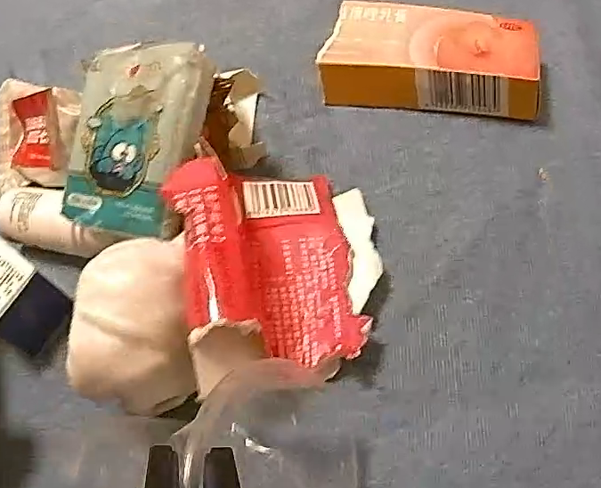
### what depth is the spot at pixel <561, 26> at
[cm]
26.1 cm

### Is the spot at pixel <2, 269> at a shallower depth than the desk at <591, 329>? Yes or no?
no

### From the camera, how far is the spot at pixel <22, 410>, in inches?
8.4 in

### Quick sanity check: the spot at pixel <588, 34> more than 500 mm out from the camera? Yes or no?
no

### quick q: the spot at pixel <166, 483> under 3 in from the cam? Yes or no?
no

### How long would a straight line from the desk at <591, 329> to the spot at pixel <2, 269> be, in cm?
24.2 cm

